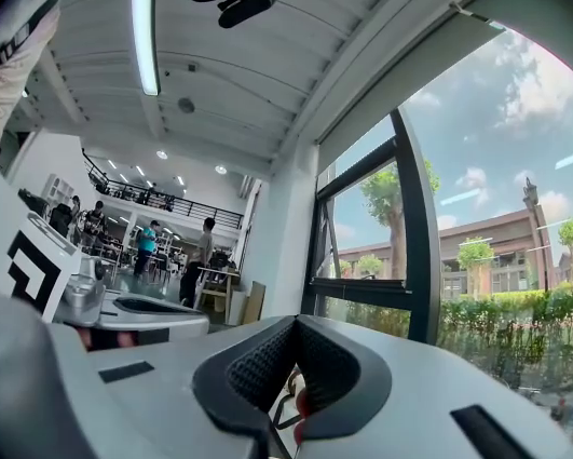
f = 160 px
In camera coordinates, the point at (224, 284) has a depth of 2.95 meters.
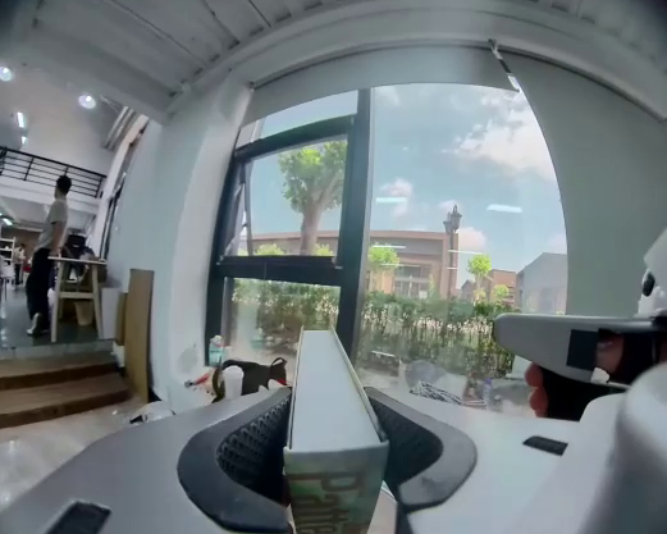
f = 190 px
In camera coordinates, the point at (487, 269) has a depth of 0.70 meters.
